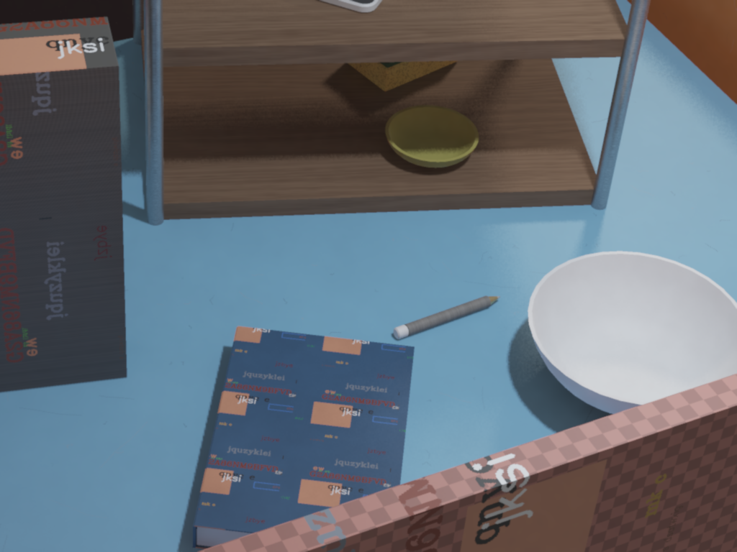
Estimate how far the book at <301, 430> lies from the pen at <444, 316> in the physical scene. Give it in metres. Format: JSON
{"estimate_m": 0.18}
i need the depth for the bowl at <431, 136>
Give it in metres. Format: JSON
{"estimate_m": 1.51}
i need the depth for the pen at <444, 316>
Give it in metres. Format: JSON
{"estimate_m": 1.36}
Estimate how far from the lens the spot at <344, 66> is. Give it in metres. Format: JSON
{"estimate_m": 1.59}
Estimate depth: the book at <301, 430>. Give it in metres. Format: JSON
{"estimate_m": 1.24}
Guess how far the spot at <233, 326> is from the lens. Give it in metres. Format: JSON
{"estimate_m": 1.35}
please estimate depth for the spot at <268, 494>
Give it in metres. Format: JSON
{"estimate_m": 1.19}
